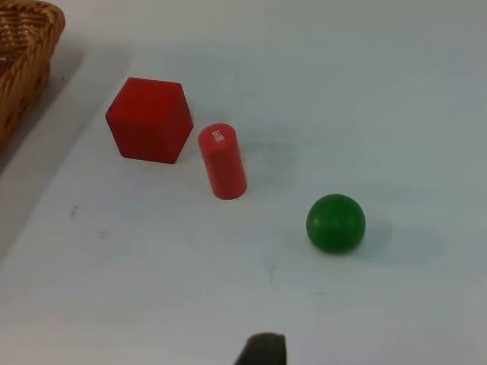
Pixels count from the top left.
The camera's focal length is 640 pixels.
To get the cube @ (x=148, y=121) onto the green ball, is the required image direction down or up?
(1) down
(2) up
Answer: (1)
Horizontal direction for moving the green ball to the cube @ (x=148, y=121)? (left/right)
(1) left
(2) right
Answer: (1)
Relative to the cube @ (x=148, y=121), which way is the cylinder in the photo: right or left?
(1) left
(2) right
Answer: (2)
